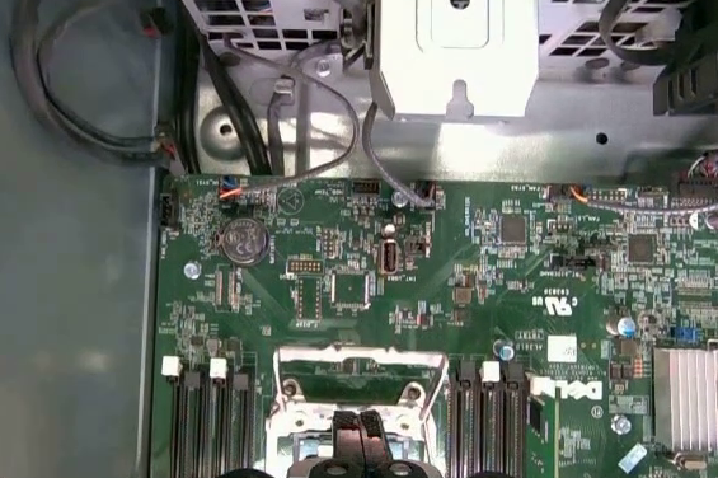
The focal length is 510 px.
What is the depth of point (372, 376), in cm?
22.6
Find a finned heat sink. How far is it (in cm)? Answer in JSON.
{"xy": [690, 396], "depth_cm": 21.3}
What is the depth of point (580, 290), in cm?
22.7
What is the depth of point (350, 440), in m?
0.13
